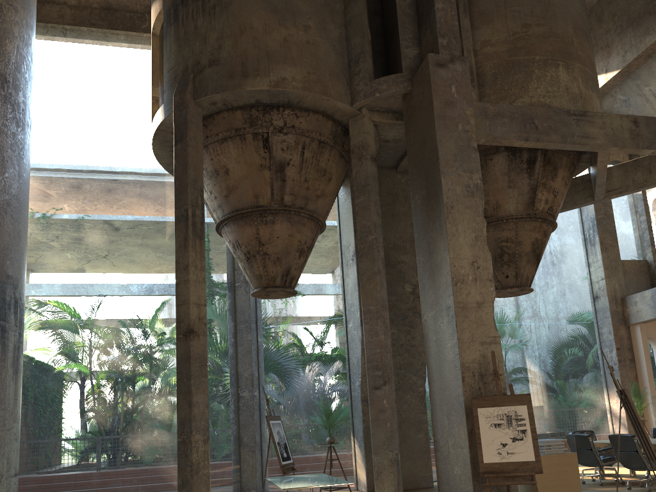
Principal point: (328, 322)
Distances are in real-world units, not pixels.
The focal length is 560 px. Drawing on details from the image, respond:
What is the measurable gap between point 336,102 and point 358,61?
2.72ft

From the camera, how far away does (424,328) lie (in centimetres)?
840

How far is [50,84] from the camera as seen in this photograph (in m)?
25.2

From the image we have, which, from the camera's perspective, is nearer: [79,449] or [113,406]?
[113,406]

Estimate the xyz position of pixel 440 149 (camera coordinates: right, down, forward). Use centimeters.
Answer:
(156, -240, 784)

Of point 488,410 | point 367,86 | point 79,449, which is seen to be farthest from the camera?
point 79,449

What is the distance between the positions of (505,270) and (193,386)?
632cm

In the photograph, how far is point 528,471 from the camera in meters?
6.46

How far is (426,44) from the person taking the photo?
338 inches

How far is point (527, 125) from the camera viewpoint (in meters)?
9.34

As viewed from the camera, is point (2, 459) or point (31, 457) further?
point (31, 457)

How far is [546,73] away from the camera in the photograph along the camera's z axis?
32.0ft

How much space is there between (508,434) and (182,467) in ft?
14.1

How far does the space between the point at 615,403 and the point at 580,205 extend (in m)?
5.16

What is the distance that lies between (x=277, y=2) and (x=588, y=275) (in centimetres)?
4553

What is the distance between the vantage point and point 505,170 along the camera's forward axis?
403 inches

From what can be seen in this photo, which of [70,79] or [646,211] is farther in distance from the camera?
[70,79]

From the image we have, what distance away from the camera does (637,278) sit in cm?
1466

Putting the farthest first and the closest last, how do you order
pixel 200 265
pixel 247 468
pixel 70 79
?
pixel 70 79, pixel 247 468, pixel 200 265

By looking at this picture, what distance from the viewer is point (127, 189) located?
46.2 meters

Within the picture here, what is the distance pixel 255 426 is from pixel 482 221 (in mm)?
6613

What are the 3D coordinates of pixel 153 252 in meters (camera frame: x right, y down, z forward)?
(-15.30, -6.14, 49.35)

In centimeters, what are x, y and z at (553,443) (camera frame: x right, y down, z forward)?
(1187, 640, 2967)
